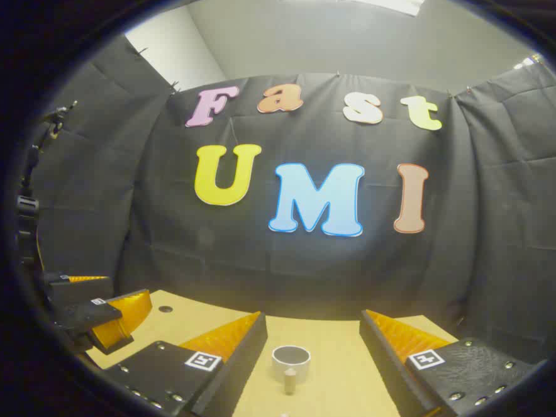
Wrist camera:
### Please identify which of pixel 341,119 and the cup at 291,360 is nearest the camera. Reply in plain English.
Pretty sure it's the cup at 291,360.

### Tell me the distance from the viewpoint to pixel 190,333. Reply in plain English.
44.6 centimetres or so.

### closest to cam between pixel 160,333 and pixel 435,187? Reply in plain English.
Going with pixel 160,333.

